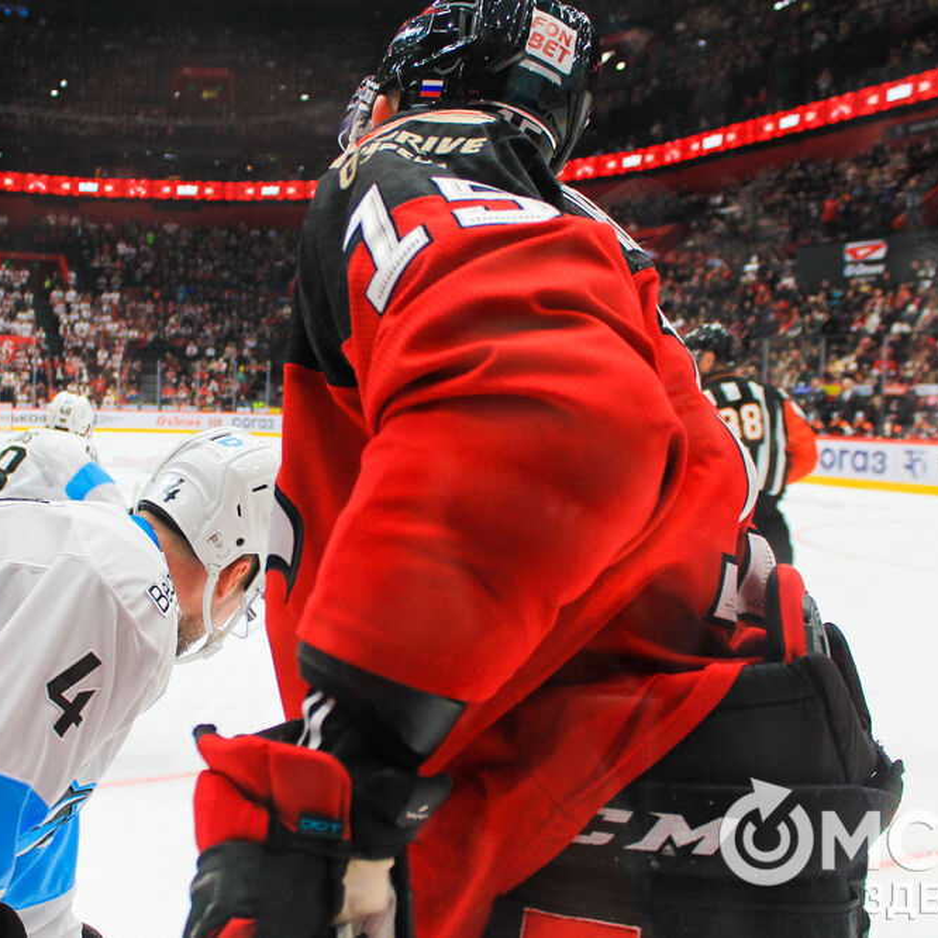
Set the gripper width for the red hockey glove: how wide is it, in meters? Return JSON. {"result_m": 0.21}
